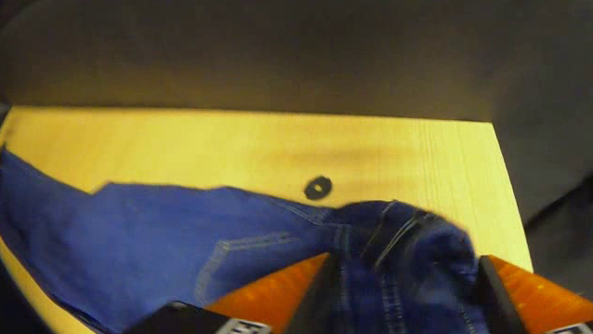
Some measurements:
Checking: how far is pixel x=226, y=8 from my camera right now? Use inches.
Answer:
The camera is separated from pixel x=226, y=8 by 7 inches.
Work out how far pixel x=541, y=27 is from the camera's viewpoint. Use inches.
Answer:
The distance between the camera and pixel x=541, y=27 comes out to 6 inches.
Let me know whether pixel x=413, y=65 is farther from the camera than 17 inches. Return a boolean.
Answer:
False
Which is farther away in this picture, pixel x=221, y=71 or pixel x=582, y=10?
Answer:
Comparing how far pixel x=221, y=71 and pixel x=582, y=10 are from the camera, the farther is pixel x=221, y=71.
Where along the depth axis is pixel x=534, y=44, counting from the camera? Use inches.
Answer:
The photo places pixel x=534, y=44 at a depth of 6 inches.
Estimate the camera's range to pixel x=444, y=110. Use inches.
Answer:
The camera is separated from pixel x=444, y=110 by 10 inches.
Measure pixel x=541, y=27 to pixel x=413, y=65, straight line. Use inches.
Answer:
Taking depth into account, pixel x=541, y=27 and pixel x=413, y=65 are 4 inches apart.
